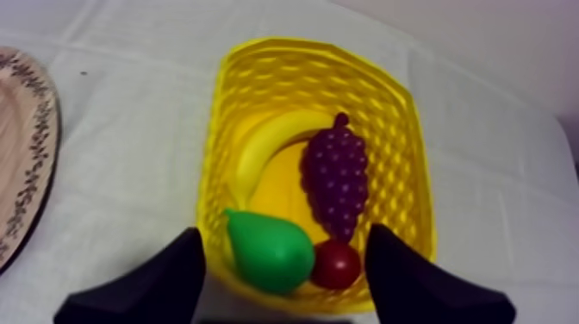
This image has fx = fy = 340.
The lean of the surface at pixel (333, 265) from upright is 65°.
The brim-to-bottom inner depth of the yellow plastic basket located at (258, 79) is 10.5 cm.
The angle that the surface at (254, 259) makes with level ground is 37°.
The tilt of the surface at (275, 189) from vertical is 88°.
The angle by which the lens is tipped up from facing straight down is 29°.
